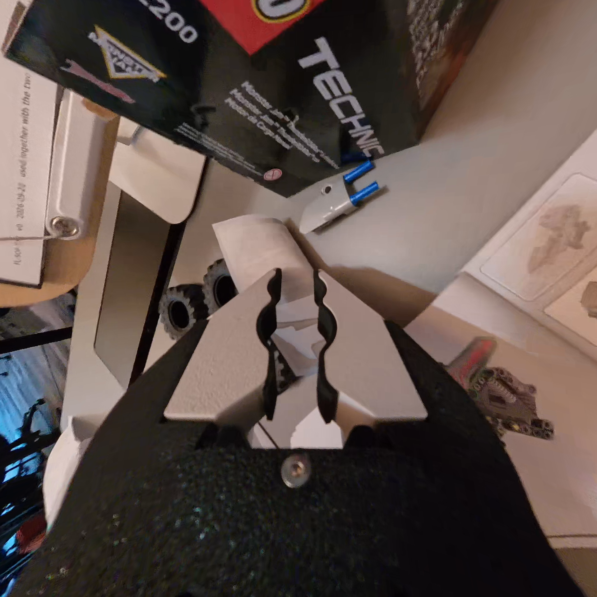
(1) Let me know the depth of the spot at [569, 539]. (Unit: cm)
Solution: I'd say 12.8 centimeters.
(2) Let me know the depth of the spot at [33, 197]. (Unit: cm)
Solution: I'd say 13.2 centimeters.
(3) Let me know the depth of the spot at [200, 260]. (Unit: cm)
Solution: I'd say 24.2 centimeters.
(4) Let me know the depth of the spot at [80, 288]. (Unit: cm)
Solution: I'd say 37.0 centimeters.
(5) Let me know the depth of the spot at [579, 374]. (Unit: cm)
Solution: I'd say 10.8 centimeters.
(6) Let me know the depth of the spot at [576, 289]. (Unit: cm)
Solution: I'd say 11.8 centimeters.
